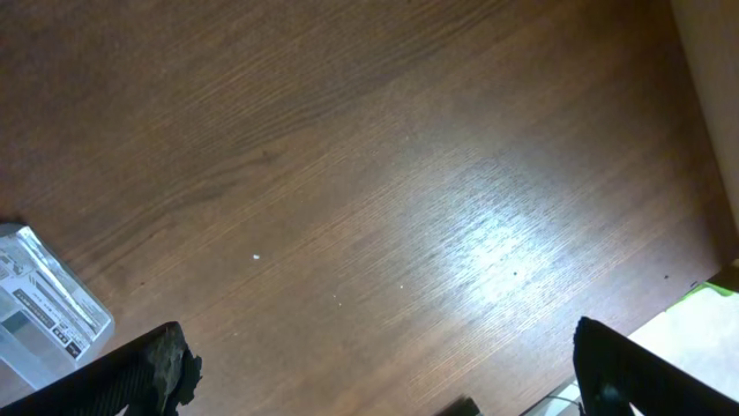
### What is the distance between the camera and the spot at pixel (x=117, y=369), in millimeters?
68 millimeters.

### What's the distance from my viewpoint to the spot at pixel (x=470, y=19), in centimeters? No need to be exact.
31 centimeters.

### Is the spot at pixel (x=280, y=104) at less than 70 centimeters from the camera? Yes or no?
Yes.

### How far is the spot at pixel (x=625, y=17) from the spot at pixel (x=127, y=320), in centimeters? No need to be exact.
51 centimeters.

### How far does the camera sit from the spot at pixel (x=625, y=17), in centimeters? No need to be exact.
34 centimeters.

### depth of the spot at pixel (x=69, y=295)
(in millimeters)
265 millimeters.

